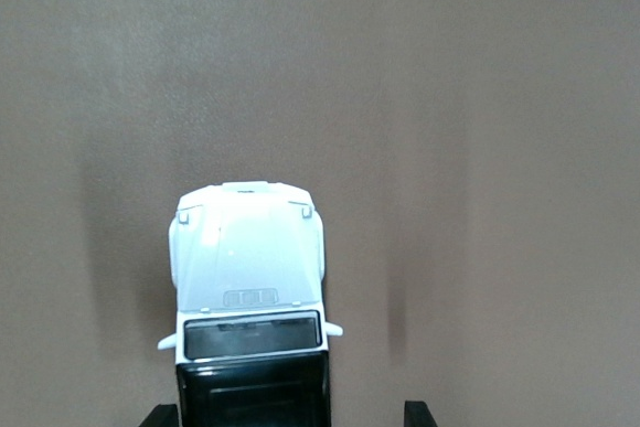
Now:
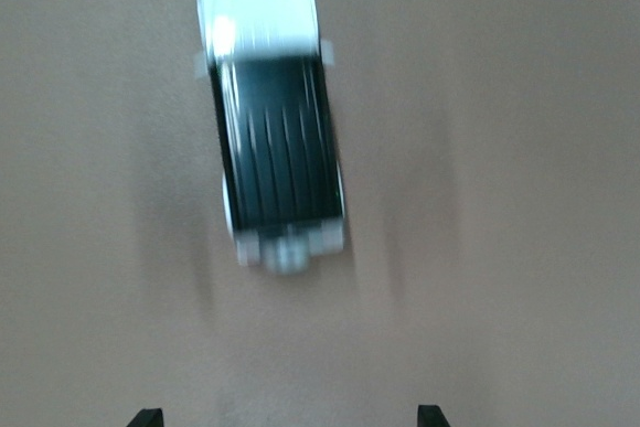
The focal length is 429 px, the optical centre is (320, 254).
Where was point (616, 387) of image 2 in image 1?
out of view
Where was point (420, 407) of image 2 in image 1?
on the gripper
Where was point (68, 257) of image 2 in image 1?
out of view
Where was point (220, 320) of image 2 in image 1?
out of view
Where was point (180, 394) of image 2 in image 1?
out of view
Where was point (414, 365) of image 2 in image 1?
out of view
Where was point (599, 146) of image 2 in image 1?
out of view
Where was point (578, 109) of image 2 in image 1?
out of view
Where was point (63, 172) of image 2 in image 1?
out of view
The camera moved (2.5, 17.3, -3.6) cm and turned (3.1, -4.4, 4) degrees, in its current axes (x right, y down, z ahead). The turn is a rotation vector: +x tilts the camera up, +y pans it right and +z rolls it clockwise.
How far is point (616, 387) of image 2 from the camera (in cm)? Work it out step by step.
In image 1: out of view, so can't triangulate
Depth ≈ 23.2 cm
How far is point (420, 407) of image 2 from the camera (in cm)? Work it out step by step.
In image 1: it moves with the camera, so can't triangulate
Depth ≈ 14.5 cm
